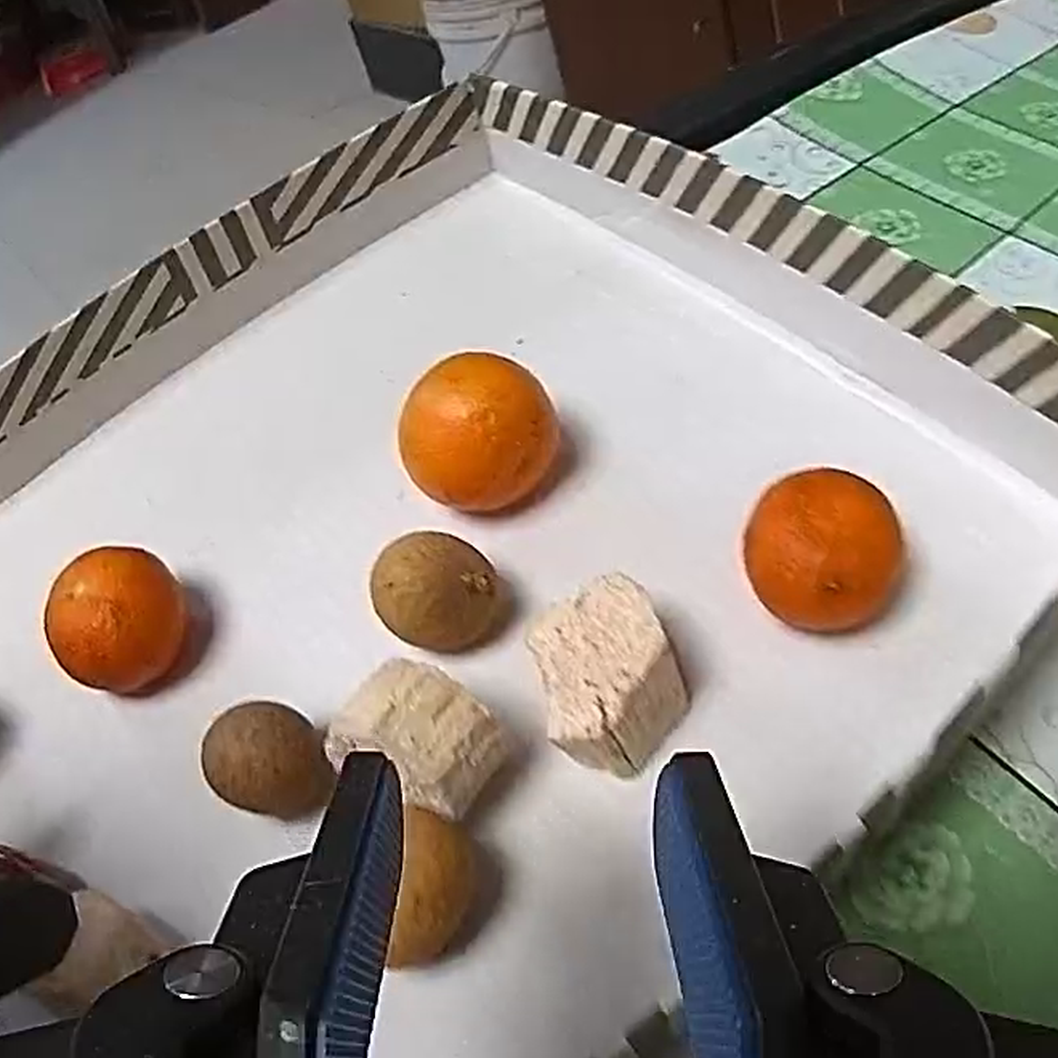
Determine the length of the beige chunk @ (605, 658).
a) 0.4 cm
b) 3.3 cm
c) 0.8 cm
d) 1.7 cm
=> b
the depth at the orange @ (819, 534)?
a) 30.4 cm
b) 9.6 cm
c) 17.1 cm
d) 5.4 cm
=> c
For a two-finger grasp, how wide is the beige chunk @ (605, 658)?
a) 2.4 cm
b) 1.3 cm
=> a
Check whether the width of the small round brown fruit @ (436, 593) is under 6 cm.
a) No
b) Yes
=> b
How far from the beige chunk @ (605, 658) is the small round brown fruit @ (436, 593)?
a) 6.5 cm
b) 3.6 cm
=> b
